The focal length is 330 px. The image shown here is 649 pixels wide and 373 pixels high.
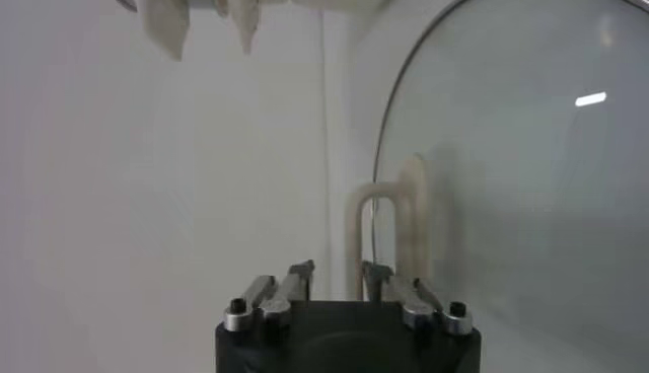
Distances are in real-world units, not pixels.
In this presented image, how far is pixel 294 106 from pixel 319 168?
115 mm

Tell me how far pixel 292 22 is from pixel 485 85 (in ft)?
1.523

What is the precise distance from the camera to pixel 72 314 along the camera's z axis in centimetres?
54.0

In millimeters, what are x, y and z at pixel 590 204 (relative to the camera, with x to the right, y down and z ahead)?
(104, 6, 130)

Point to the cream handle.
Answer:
[389, 233]

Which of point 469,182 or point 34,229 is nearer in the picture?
point 469,182

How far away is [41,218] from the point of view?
0.526 metres

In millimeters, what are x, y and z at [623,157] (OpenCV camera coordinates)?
(107, -11, 119)

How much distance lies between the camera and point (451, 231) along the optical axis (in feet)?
0.755

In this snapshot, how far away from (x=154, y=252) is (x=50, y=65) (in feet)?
1.097

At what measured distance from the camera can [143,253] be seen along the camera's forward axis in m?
0.551

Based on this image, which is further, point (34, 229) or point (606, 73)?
point (34, 229)

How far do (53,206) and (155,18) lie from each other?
467 mm

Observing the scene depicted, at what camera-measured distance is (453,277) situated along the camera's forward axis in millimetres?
224

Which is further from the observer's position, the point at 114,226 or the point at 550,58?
the point at 114,226

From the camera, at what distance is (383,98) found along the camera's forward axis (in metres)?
0.322

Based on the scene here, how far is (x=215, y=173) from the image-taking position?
22.11 inches

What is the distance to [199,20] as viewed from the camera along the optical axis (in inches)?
21.39
